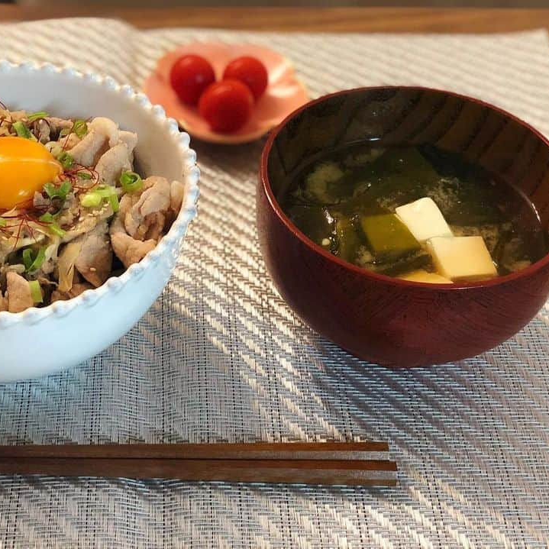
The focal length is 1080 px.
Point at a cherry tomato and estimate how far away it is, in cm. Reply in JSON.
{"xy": [226, 105], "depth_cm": 55.9}
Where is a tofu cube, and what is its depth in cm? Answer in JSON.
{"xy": [462, 258], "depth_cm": 43.0}
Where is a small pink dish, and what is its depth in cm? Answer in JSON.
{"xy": [220, 59], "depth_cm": 62.0}
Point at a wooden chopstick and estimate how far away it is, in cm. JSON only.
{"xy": [137, 459], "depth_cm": 41.7}
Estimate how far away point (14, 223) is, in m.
0.431
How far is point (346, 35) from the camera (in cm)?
66.6
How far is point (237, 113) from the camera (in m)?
0.562
